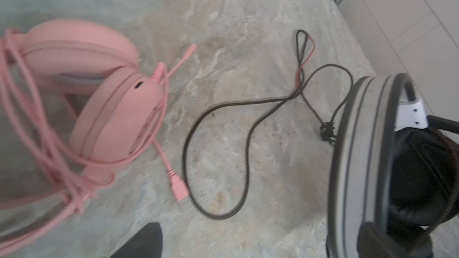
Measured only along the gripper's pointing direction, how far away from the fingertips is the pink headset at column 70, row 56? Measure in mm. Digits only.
144

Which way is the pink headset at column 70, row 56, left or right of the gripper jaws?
left

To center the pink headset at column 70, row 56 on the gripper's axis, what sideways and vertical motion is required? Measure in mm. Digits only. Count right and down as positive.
(-168, -29)

